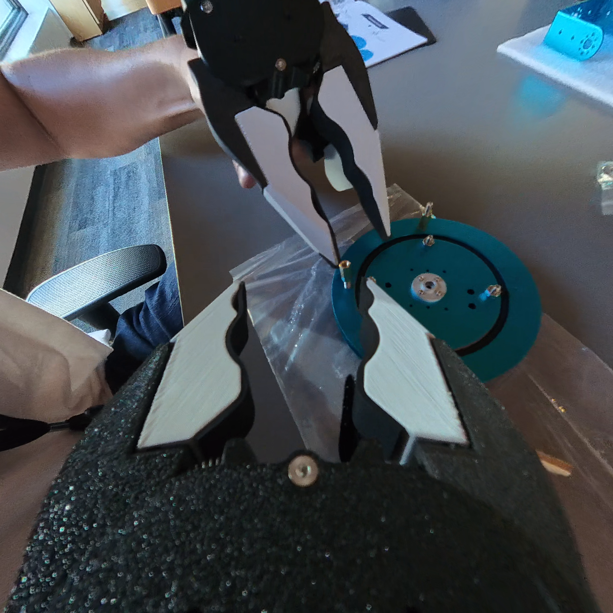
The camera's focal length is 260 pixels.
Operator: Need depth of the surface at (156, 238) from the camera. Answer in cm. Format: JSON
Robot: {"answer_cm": 138.4}
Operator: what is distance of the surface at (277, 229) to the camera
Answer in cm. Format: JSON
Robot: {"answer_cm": 24.2}
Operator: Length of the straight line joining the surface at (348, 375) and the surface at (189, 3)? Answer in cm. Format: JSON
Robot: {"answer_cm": 22.2}
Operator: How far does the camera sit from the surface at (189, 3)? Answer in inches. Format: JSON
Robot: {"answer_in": 5.1}
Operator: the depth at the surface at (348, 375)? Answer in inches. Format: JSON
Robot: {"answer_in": 6.7}
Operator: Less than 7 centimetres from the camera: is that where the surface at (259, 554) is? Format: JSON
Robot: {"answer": true}
